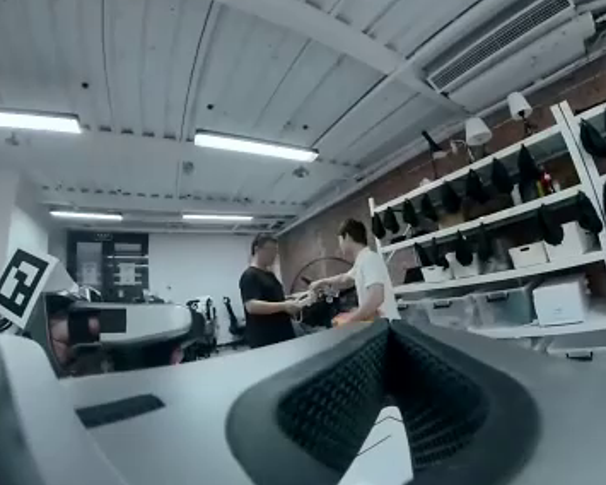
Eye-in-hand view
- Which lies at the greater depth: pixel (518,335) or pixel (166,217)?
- Pixel (166,217).
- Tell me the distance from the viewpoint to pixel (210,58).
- The depth is 6.1 feet.
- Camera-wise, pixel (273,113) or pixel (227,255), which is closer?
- I'd say pixel (273,113).
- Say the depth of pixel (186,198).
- Maybe 16.4 feet.
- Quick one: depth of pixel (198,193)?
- Estimated at 15.8 feet.
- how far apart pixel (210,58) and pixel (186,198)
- Approximately 11.5 feet.
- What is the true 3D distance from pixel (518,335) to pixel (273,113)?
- It comes to 10.0 feet.
